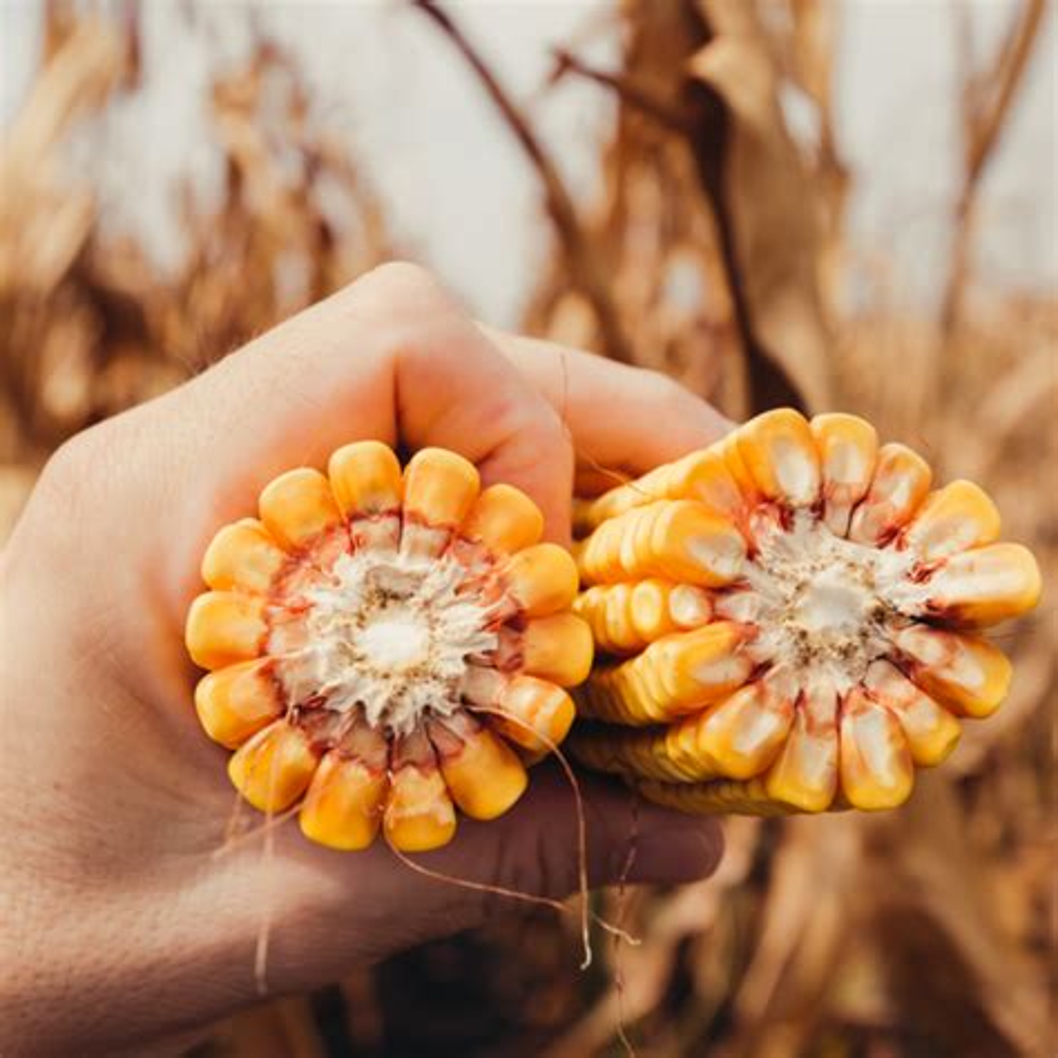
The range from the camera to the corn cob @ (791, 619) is 23.3 cm.
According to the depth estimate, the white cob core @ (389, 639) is 23.3 cm from the camera.
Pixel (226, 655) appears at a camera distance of 23.8 cm.
